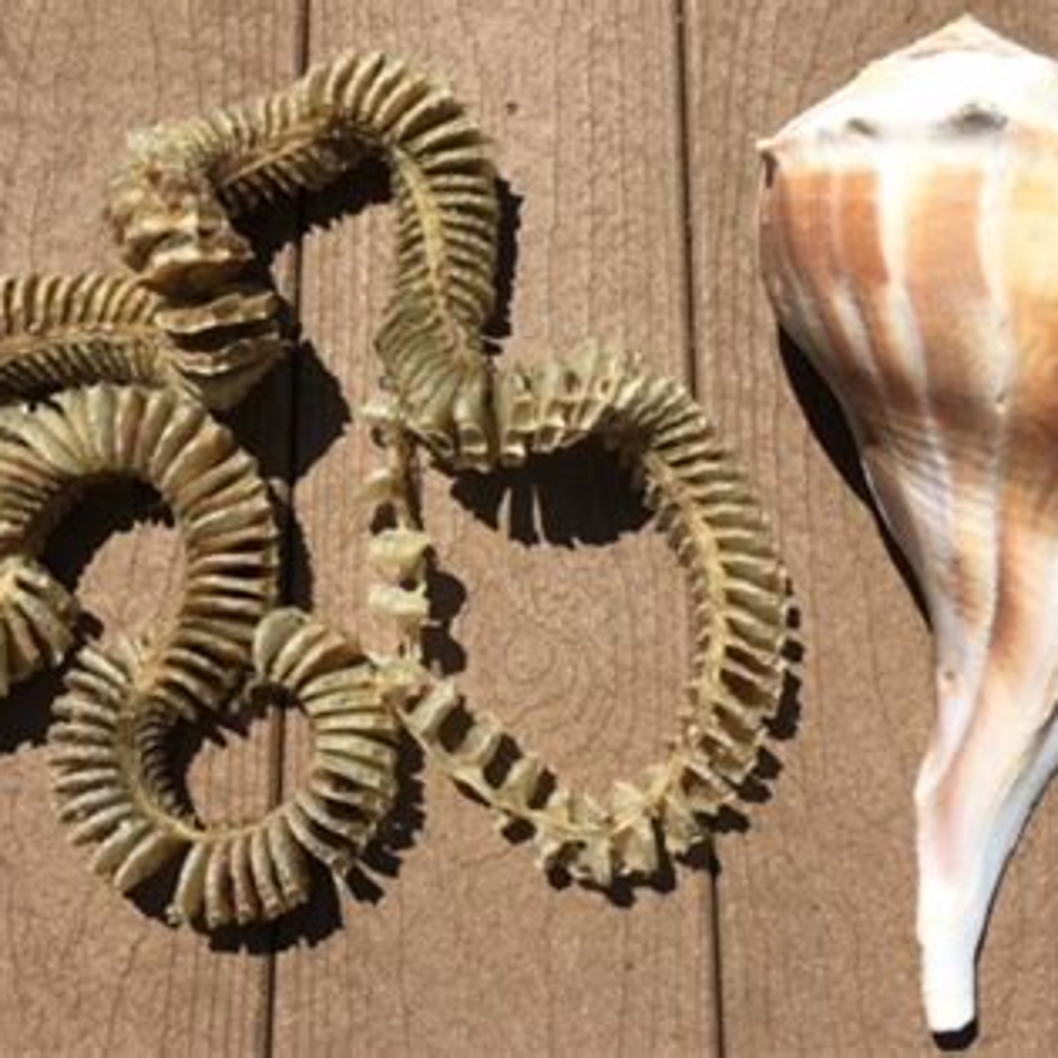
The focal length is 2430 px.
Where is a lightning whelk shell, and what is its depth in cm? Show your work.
Location: (1016, 394)
Edge pixels: (965, 1019), (1005, 41)
Span in the image = √((1005 − 965)² + (1019 − 41)²) = 979 px
Actual span ≈ 30.0 cm
Depth = focal length × actual span ÷ span in the image = 2430 × 30.0 ÷ 979 = 74.5 cm
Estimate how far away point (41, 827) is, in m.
0.773
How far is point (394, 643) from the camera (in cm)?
78.5
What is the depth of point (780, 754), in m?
0.782
